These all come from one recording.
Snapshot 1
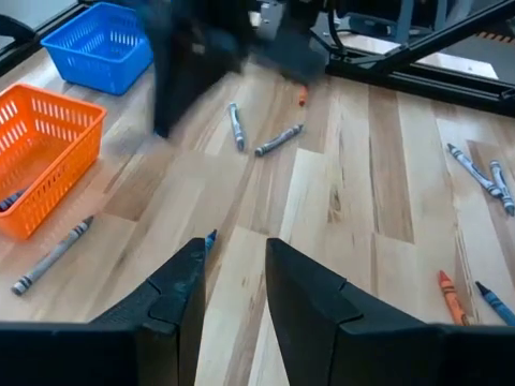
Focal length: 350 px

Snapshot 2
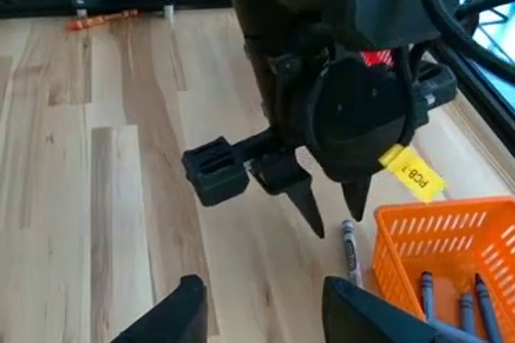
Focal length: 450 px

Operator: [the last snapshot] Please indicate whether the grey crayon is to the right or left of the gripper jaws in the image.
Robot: right
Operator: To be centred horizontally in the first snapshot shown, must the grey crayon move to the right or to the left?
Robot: right
